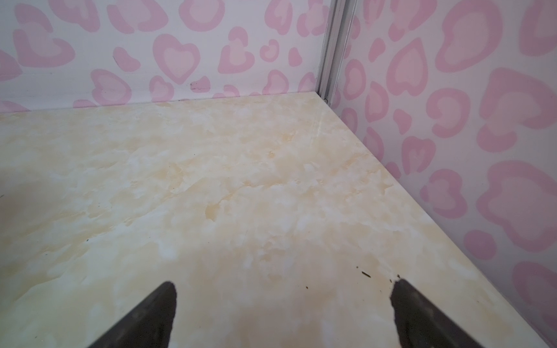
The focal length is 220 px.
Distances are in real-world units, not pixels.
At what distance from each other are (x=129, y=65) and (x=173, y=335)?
0.386 meters

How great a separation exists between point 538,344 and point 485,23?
0.933 feet

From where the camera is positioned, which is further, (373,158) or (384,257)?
(373,158)

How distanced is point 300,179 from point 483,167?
0.705 feet

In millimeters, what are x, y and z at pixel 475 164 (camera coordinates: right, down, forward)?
(238, -11, 256)

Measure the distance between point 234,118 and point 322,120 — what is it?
0.500 feet

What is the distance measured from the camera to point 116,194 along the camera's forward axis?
9.47 inches

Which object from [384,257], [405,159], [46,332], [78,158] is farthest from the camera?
[405,159]

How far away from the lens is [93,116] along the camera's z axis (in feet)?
1.097

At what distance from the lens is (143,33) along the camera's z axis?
0.343 metres

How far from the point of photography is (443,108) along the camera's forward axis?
280mm

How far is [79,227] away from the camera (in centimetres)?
21.2

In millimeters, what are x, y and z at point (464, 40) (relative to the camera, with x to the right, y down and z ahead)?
(216, -145, 244)

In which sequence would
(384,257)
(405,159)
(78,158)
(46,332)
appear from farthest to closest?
(405,159) → (78,158) → (384,257) → (46,332)

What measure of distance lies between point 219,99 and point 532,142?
42.2 cm

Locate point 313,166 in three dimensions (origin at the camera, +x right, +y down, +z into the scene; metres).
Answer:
(0.050, -0.011, 0.300)

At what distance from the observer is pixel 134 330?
7.1cm

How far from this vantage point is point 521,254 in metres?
0.231

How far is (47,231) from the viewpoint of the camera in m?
0.206

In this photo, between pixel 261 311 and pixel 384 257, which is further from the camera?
pixel 384 257

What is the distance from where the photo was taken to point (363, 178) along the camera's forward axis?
290mm

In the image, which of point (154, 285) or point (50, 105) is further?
point (50, 105)
